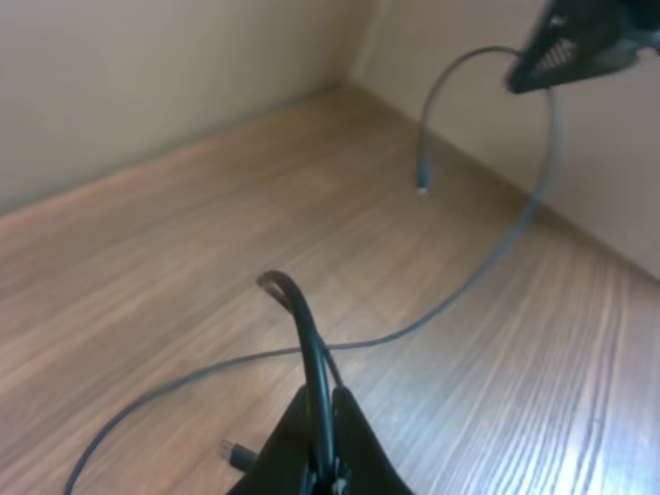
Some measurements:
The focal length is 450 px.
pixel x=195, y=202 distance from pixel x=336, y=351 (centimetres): 25.9
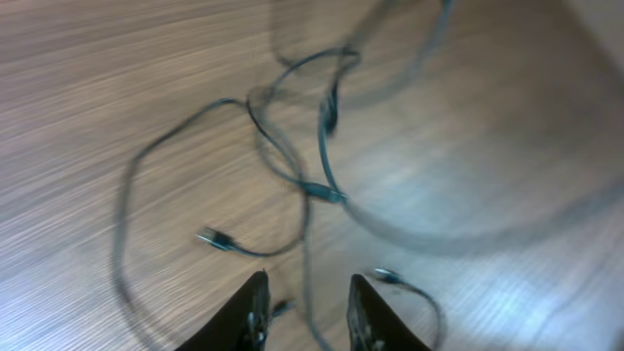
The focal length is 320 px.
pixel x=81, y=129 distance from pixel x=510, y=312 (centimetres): 50.1
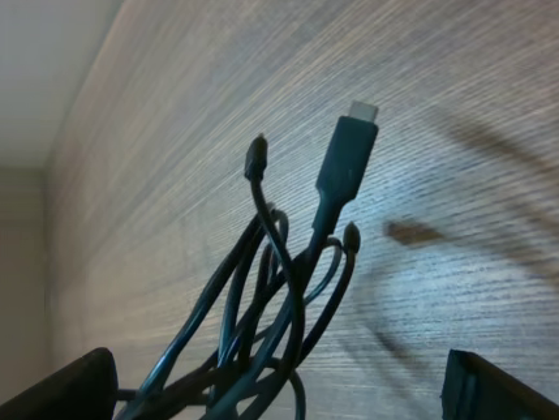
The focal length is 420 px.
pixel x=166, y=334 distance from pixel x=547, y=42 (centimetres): 35.7
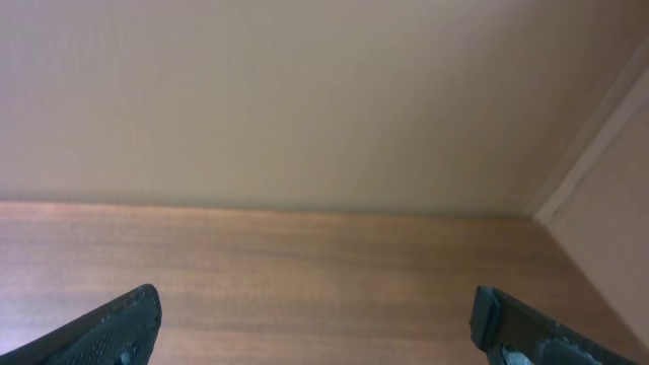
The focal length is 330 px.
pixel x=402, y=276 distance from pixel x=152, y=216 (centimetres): 43.9
